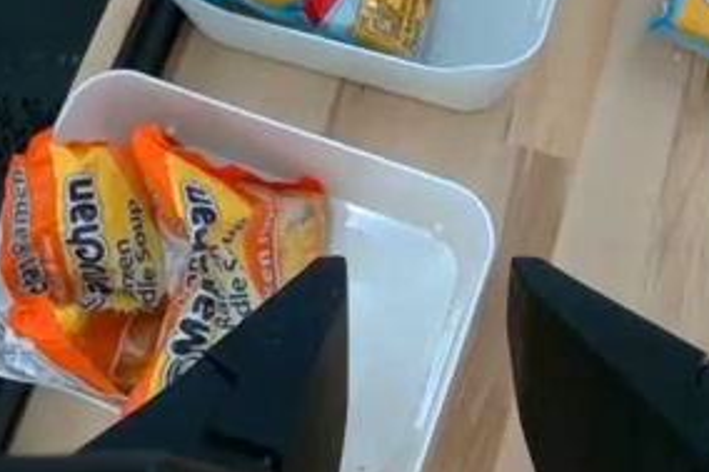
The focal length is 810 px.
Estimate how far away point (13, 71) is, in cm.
75.6
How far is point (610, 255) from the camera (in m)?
0.405
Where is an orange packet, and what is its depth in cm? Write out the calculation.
Location: (81, 263)
Edge pixels: (64, 371), (100, 144)
Size in the image = sqrt((100 - 64)**2 + (371 - 144)**2) = 230 px
Actual size ~ 9.4 cm
Depth = focal length * actual size / size in the image = 810 * 9.4 / 230 = 33.1 cm
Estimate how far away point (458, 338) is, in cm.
33.4
